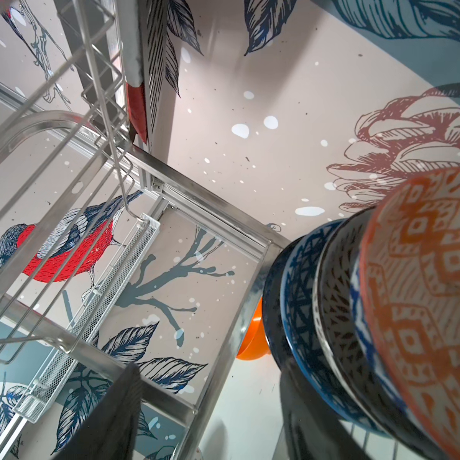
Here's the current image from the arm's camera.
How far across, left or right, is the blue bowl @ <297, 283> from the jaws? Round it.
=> Should be 0.05 m to the right.
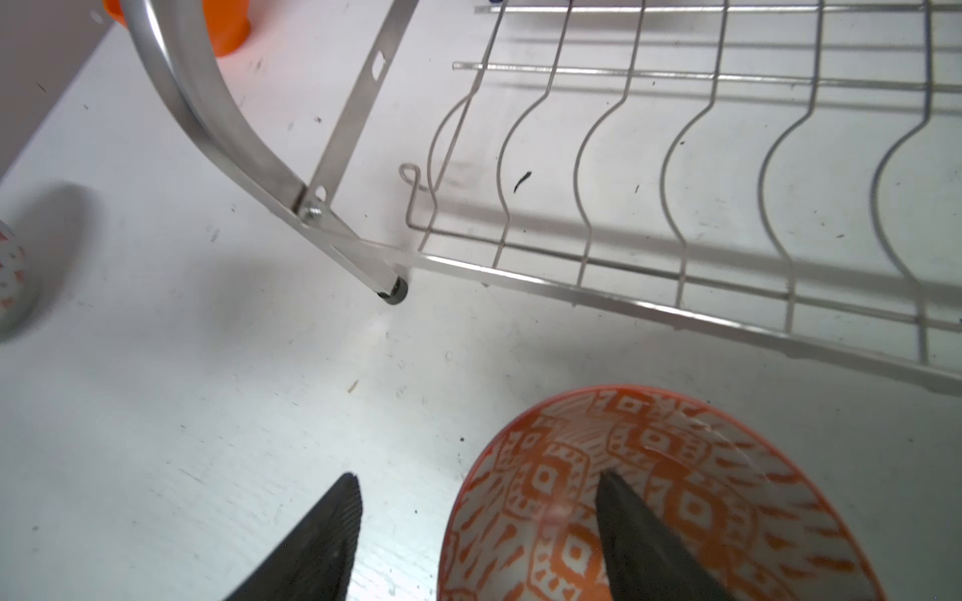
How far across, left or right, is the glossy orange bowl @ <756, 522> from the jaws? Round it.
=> Should be 0.10 m to the right.
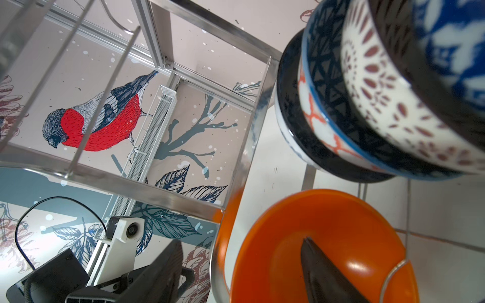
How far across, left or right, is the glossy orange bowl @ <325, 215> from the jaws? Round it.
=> Should be 0.06 m to the right.
